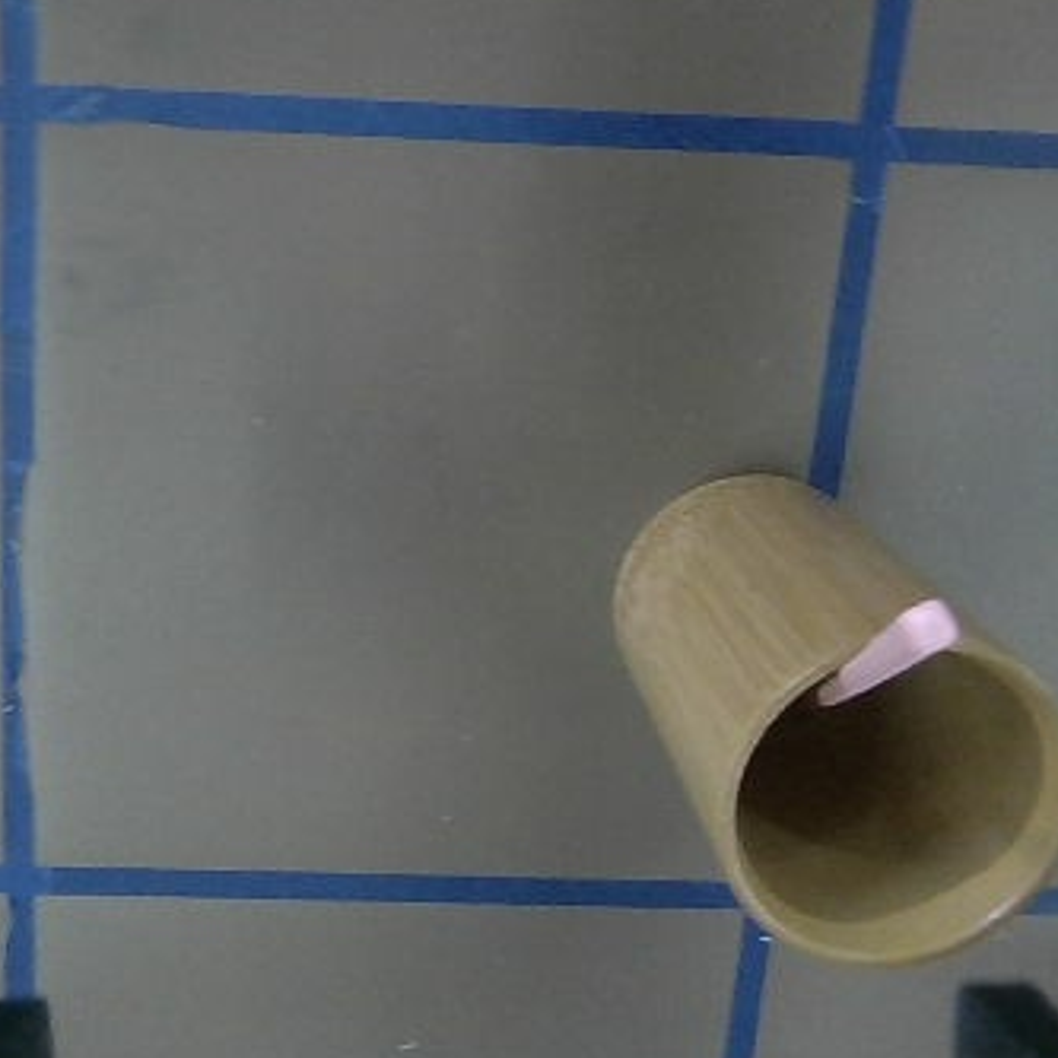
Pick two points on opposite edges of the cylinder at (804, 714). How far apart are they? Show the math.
Real size ≈ 12.8 cm
Edges: (628, 558), (1019, 906)
Size in the image = √((1019 - 628)² + (906 - 558)²) = 523 px
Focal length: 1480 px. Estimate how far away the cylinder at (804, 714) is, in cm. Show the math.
Distance = focal length · real size / size in the image = 1480 · 12.8 / 523 = 36.2 cm
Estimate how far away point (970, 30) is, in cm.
38.6
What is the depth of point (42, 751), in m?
0.430
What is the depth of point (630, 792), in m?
0.445
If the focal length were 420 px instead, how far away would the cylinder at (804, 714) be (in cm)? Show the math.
Distance = focal length · real size / size in the image = 420 · 12.8 / 523 = 10.3 cm
